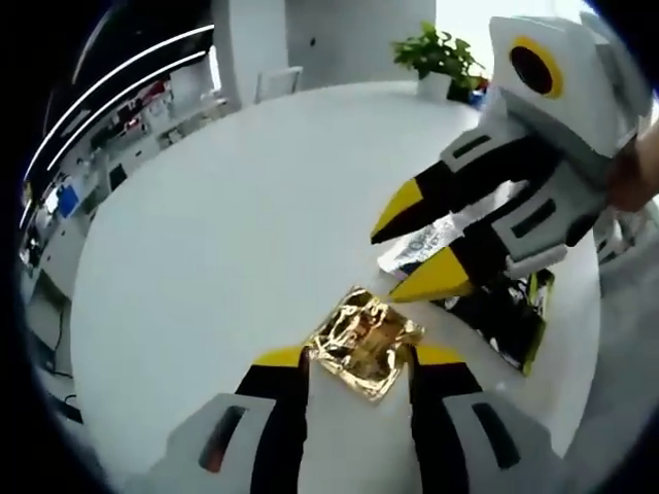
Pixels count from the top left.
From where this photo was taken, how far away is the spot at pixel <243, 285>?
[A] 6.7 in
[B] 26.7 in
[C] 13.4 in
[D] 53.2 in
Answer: A
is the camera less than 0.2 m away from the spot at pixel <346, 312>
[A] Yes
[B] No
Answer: A
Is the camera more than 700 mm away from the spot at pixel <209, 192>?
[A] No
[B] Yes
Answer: A
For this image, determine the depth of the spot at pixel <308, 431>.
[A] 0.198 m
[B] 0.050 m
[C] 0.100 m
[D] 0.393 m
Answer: C
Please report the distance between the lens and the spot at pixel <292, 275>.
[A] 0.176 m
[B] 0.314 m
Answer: A
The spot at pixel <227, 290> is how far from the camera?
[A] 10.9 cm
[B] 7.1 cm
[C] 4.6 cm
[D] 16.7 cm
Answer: D
